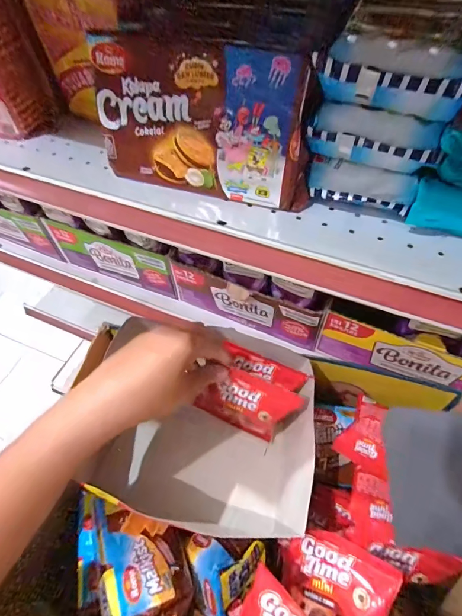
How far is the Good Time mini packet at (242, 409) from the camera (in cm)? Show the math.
Endpoints: (193, 403), (304, 399)
True size: about 11.2 cm
Size in the image = sqrt((304 - 193)^2 + (403 - 399)^2) = 111 px
Focal length: about 340 px
Depth = focal length * true size / size in the image = 340 * 11.2 / 111 = 34.3 cm
